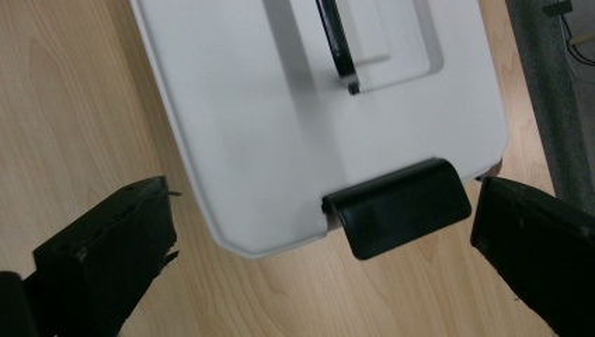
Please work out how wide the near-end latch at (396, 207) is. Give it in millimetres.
32
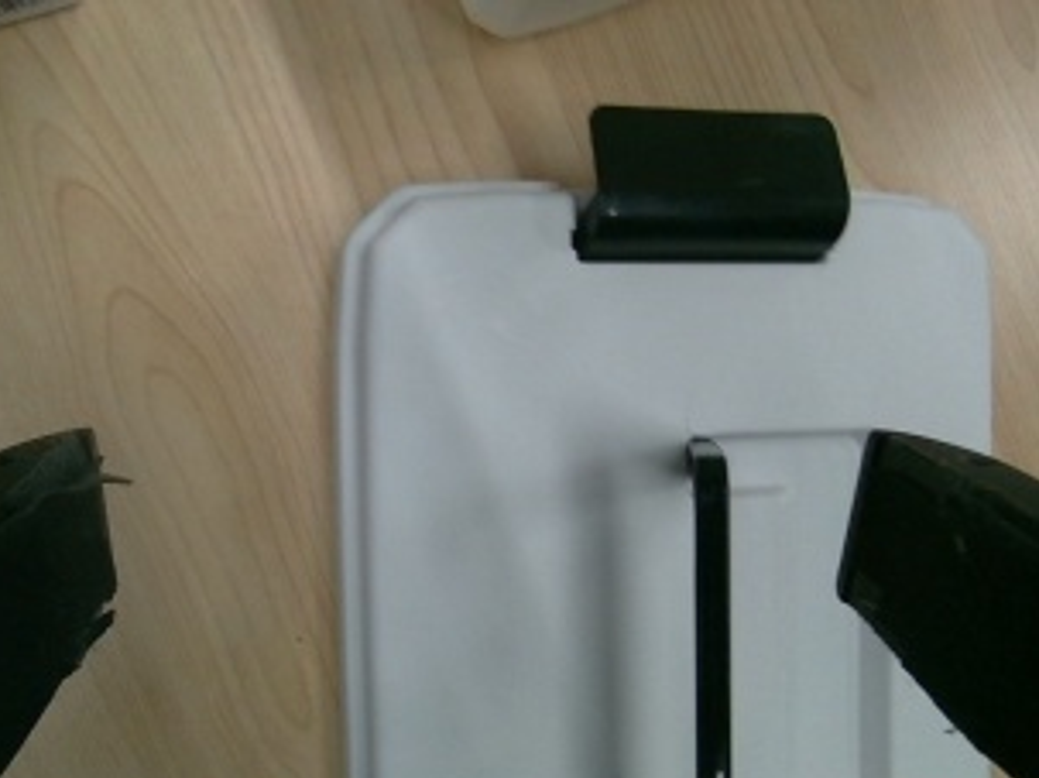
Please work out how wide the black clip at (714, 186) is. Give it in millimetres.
35
